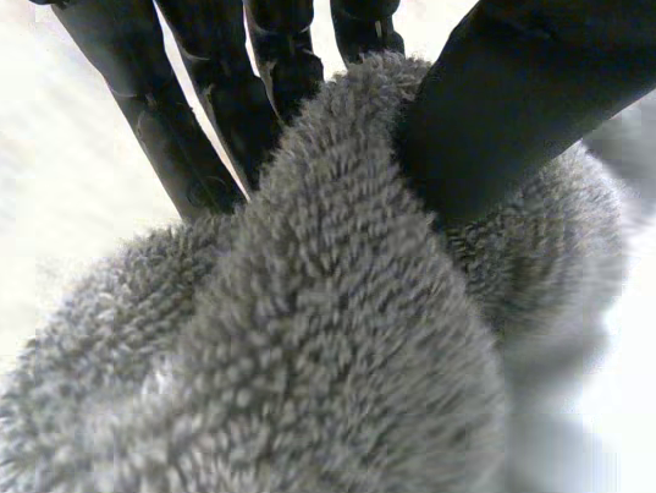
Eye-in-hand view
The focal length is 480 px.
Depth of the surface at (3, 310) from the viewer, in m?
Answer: Its depth is about 0.544 m.
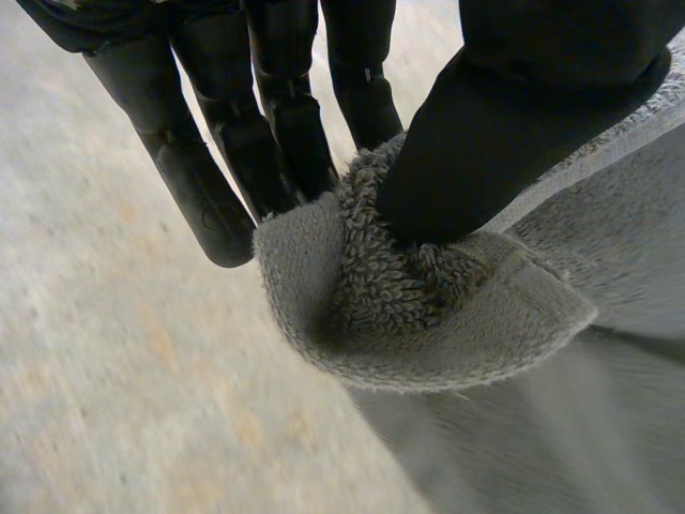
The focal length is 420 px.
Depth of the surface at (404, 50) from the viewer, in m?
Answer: Its depth is about 0.715 m.
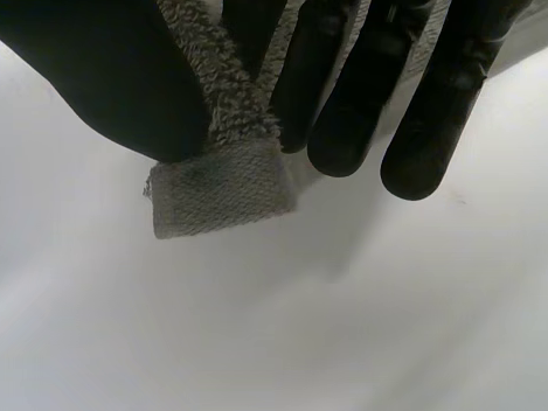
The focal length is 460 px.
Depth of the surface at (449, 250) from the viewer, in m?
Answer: Its depth is about 0.205 m.
